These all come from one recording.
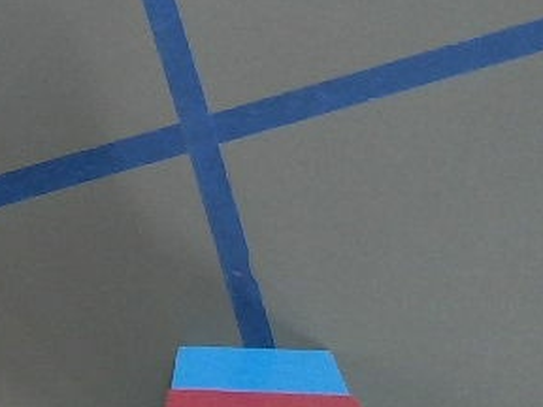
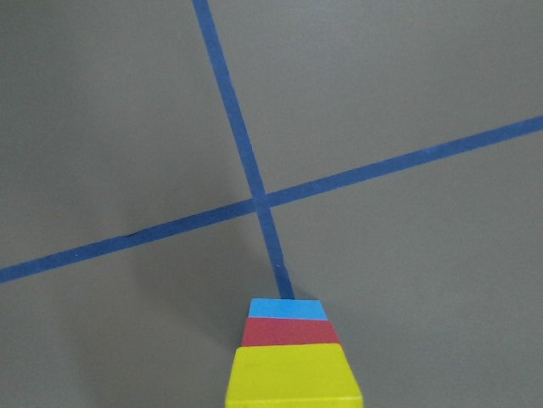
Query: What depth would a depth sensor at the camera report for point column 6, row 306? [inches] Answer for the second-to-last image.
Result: I'd say 11.0 in.
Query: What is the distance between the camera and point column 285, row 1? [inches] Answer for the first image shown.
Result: 10.8 in or so.
